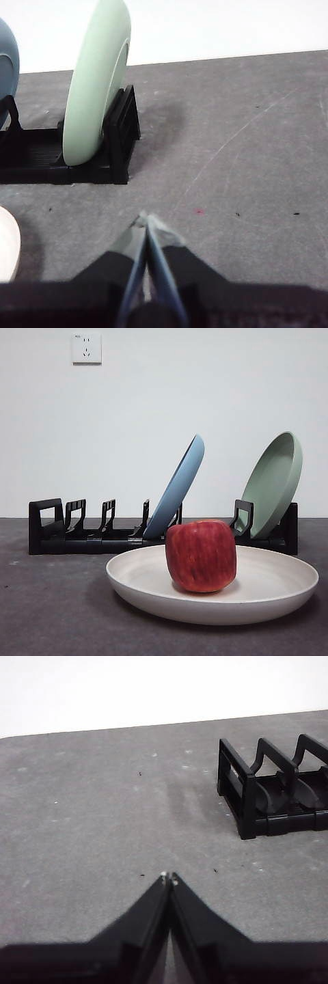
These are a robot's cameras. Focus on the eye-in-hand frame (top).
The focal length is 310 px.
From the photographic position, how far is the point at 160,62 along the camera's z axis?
752 millimetres

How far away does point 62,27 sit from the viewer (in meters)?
0.724

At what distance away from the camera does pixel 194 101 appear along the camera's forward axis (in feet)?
1.764

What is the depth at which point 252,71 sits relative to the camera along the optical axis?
63.2 cm

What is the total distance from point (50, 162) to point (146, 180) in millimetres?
138

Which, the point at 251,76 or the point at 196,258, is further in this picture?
the point at 251,76

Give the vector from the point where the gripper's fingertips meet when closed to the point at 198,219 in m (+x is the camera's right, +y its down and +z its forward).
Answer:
(0.040, 0.028, 0.166)

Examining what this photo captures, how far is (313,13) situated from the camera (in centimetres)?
66.9

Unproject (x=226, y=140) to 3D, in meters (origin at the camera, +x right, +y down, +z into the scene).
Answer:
(0.084, -0.032, 0.419)

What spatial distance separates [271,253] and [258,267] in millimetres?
19

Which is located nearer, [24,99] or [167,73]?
[24,99]

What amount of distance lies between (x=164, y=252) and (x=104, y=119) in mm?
243

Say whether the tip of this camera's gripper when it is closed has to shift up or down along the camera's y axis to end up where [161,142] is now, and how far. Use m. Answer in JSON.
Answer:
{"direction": "up", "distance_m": 0.056}

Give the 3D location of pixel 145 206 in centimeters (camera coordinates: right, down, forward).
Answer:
(-2.0, 4.5, 32.2)

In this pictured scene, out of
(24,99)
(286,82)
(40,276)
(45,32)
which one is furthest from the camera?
(45,32)

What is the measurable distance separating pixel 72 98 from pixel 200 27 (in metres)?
0.528

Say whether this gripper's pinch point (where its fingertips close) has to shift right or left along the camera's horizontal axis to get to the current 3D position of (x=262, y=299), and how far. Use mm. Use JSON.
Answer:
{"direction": "right", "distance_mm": 25}

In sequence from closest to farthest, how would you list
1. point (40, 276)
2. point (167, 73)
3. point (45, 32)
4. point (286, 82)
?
point (40, 276) → point (286, 82) → point (167, 73) → point (45, 32)

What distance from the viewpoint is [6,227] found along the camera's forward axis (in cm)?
28.7

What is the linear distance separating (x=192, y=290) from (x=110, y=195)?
28.6cm

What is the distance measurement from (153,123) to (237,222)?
23.9 centimetres

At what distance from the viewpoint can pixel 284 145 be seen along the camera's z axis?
1.296 feet

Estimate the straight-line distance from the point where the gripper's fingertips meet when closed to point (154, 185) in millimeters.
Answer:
216

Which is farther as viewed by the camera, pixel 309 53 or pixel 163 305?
pixel 309 53

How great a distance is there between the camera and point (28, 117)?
0.544m

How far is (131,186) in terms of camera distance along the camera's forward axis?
35.2 centimetres

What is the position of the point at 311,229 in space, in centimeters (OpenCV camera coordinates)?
(12.9, 5.8, 28.0)
